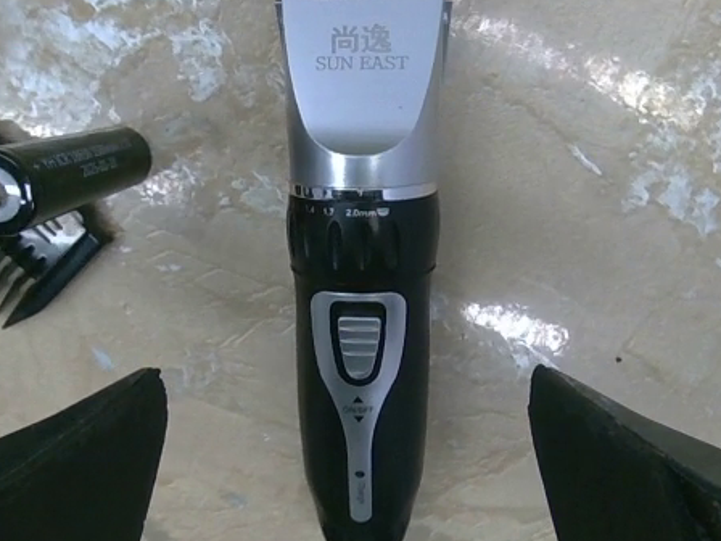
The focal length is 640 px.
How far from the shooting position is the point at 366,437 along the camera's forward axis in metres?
0.17

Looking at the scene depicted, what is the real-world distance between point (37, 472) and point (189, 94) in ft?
0.42

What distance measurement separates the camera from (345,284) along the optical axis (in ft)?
0.52

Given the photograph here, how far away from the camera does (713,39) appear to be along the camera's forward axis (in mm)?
176

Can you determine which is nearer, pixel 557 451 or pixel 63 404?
pixel 557 451

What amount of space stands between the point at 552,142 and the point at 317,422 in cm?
10.5

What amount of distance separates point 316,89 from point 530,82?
0.07 m

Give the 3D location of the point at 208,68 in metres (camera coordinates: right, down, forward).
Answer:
(-0.044, -0.058, 0.184)

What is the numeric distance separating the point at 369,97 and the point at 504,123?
5.2 centimetres

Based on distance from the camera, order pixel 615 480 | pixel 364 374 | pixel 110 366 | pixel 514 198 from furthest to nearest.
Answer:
1. pixel 110 366
2. pixel 514 198
3. pixel 364 374
4. pixel 615 480

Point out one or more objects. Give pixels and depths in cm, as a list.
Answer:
- slim black hair clipper (364, 280): 15.7 cm
- short black cylinder (60, 174): 14.1 cm

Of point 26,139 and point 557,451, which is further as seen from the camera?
point 26,139

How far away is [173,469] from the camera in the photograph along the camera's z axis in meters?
0.23

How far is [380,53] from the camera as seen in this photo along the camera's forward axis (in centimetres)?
15.1

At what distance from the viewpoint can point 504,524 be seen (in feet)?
0.74

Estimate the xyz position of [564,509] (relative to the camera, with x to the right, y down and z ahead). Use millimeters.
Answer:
(40, 47, 122)

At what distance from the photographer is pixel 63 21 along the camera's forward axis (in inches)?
7.18

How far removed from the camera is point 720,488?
7.6cm
